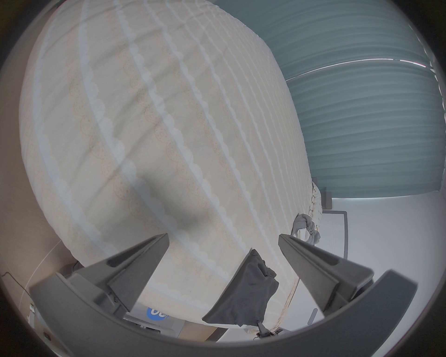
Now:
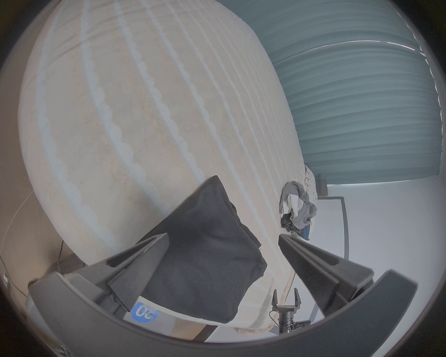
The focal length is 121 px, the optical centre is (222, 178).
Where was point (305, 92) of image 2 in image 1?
[316, 110]
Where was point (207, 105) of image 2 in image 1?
[252, 197]
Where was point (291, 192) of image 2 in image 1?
[301, 225]
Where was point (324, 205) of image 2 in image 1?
[327, 219]
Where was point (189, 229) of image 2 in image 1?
[244, 286]
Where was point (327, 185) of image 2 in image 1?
[332, 199]
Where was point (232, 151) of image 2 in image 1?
[265, 222]
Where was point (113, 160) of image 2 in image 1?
[207, 272]
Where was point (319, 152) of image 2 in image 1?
[326, 168]
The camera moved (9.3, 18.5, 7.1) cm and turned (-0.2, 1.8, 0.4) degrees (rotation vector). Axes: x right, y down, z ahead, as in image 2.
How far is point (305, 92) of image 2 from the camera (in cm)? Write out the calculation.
In image 1: (316, 110)
Lens distortion: too large to triangulate
Depth ~ 100.0 cm
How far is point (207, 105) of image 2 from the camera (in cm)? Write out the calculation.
In image 1: (252, 197)
Lens distortion: too large to triangulate
Depth ~ 21.4 cm
